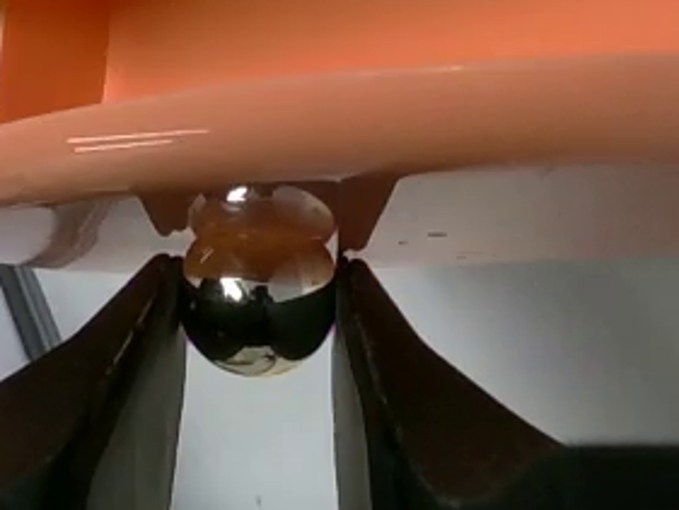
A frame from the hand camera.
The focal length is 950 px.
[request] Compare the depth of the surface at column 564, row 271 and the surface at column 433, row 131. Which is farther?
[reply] The surface at column 564, row 271.
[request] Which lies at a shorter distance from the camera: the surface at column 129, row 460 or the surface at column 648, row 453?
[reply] The surface at column 648, row 453.
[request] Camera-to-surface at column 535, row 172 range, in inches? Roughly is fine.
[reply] About 3 inches.
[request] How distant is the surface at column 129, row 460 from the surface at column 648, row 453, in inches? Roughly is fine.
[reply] About 3 inches.
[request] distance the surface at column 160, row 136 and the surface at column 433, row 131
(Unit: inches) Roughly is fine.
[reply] About 1 inch.
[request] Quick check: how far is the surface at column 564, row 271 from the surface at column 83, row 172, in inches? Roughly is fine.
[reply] About 11 inches.
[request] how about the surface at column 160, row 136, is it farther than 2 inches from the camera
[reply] Yes.
